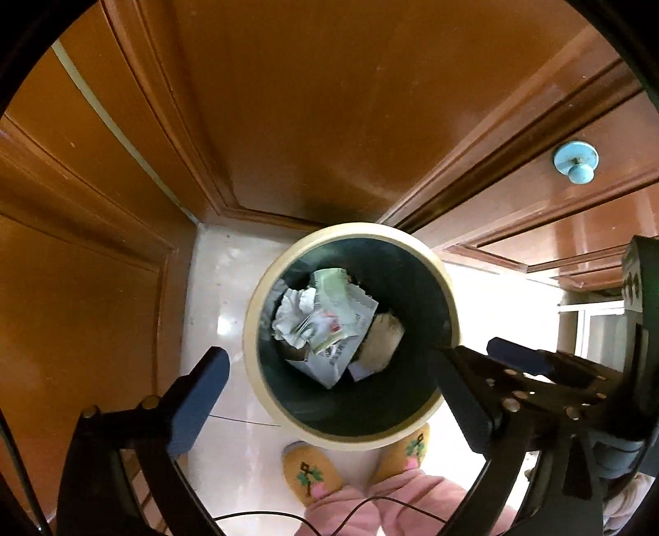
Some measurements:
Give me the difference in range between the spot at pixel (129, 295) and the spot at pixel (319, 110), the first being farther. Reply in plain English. About 50 mm.
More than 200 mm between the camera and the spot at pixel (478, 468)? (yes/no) yes
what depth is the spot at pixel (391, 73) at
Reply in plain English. The camera is 114 mm from the spot at pixel (391, 73).
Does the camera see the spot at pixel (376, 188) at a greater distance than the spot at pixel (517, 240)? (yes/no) no
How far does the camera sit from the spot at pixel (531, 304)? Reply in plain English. The camera is 585 mm from the spot at pixel (531, 304).
